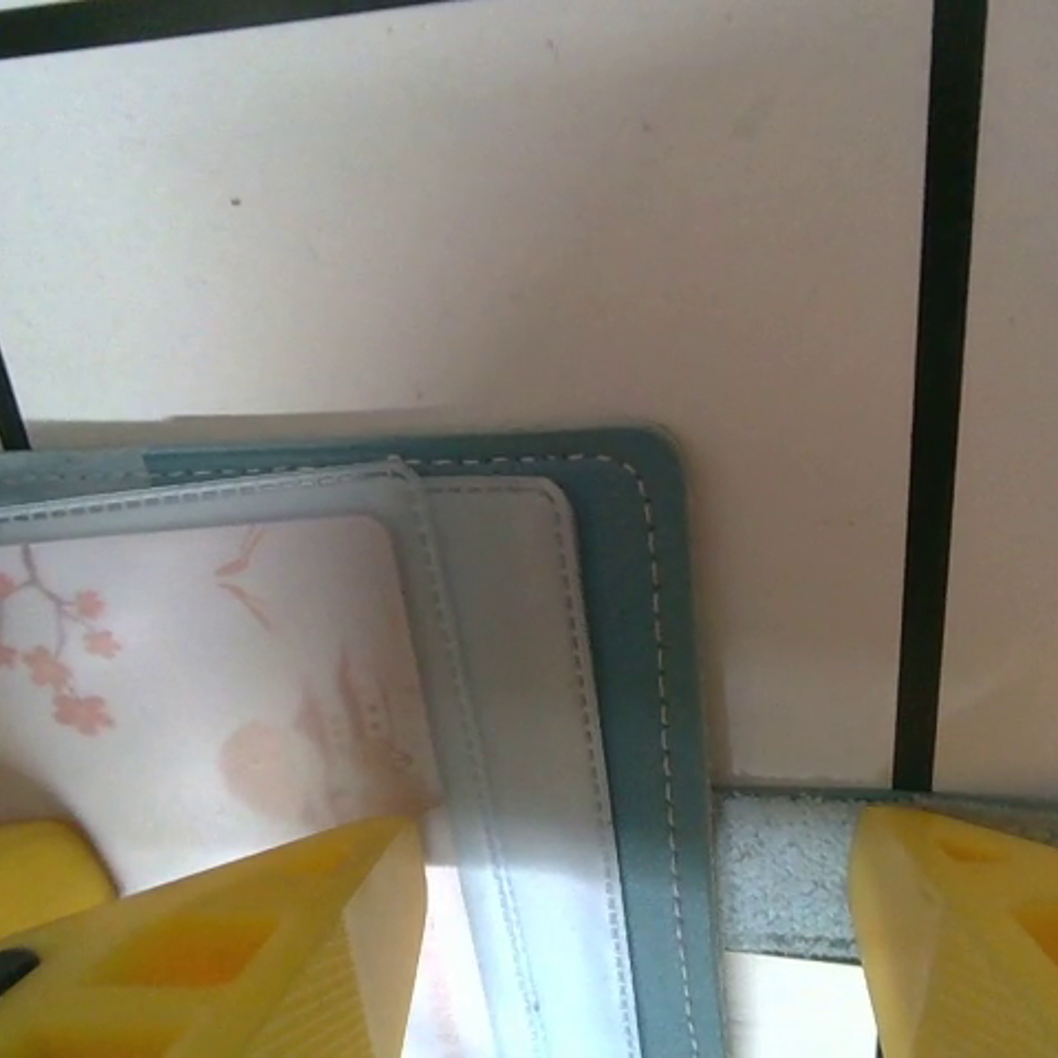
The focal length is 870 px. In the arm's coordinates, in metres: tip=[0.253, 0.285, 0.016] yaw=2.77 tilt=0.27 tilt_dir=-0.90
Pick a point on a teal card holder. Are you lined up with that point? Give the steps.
Teal card holder: at (651, 660)
Spot straight below the gripper: (645, 837)
Error right in the image: about 0.001 m
Error up in the image: about 0.023 m
Image right, in the arm's axes = (cos(yaw), sin(yaw)) = (cos(2.77), sin(2.77)) = (-0.932, 0.363)
Image up, in the arm's axes = (-sin(yaw), cos(yaw)) = (-0.363, -0.932)
Move = error right * image right + error up * image up = 0.001 * (-0.932, 0.363) + 0.023 * (-0.363, -0.932) = (-0.009, -0.021) m
New position = tip + move = (0.253, 0.285) + (-0.009, -0.021) = (0.244, 0.264) m
Distance to move = sqrt((-0.009)^2 + (-0.021)^2) = 0.023 m
Lined up (within 0.02 m)? 0.023 >= 0.02, so no
